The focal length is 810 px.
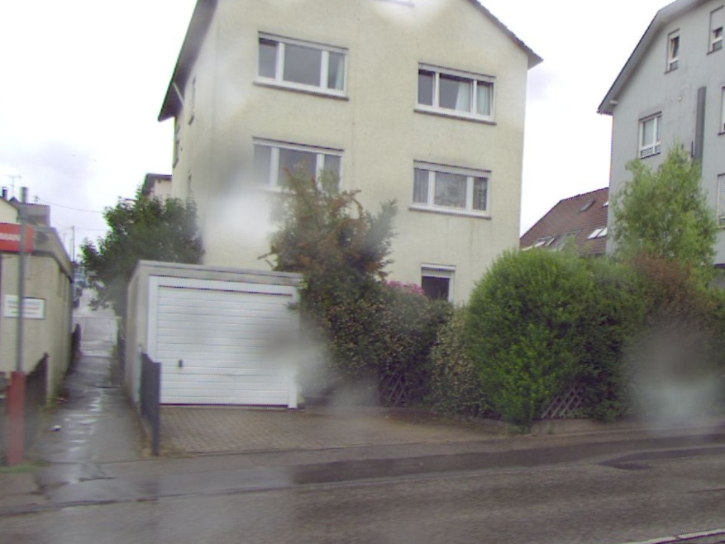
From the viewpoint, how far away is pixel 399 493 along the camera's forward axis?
1514cm

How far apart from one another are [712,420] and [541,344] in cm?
378

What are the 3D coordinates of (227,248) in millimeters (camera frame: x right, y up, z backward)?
(-3446, 556, -21600)

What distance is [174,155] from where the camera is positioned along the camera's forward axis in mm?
31424

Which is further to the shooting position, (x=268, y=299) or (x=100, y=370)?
(x=100, y=370)

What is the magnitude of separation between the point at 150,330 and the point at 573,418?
726 centimetres

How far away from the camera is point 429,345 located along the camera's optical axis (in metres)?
15.6

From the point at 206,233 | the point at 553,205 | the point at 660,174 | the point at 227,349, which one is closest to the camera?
the point at 227,349

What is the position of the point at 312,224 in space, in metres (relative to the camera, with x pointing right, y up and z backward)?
(-0.90, 0.84, -15.40)

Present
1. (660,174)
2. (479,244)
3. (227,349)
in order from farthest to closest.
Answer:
1. (479,244)
2. (660,174)
3. (227,349)

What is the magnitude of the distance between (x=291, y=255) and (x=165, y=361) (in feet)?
10.1

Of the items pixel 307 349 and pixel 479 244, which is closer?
pixel 307 349

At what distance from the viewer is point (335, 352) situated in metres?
14.9

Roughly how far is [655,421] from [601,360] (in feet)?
5.06

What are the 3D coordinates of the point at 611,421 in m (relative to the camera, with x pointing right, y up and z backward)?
(4.09, -2.35, -12.96)

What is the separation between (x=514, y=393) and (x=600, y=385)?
1584mm

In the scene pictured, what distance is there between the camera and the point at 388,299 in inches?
612

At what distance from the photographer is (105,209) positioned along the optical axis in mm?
21488

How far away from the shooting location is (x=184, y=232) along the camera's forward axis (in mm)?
22764

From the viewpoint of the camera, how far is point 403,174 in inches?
913

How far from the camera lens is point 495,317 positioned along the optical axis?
509 inches

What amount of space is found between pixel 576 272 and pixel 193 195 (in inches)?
541
